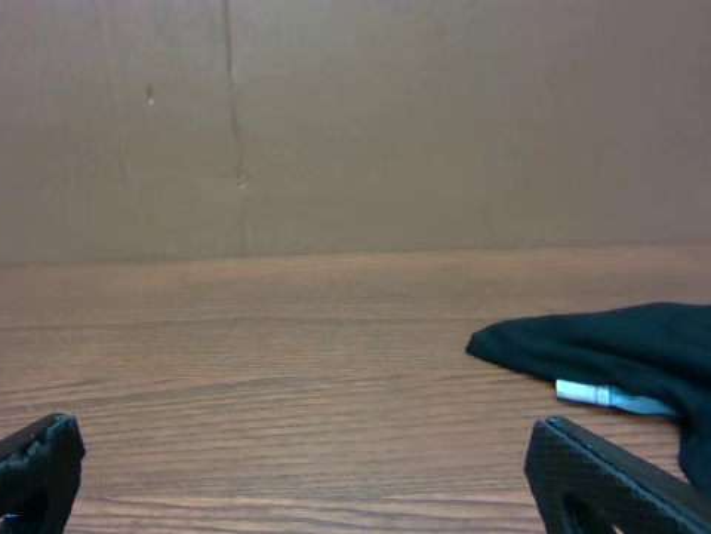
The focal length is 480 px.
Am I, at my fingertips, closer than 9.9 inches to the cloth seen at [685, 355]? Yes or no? no
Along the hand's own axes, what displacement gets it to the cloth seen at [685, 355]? right: 10.7 inches, down: 5.1 inches and forward: 8.4 inches
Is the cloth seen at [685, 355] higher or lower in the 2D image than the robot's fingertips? higher
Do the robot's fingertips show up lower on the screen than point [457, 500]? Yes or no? no
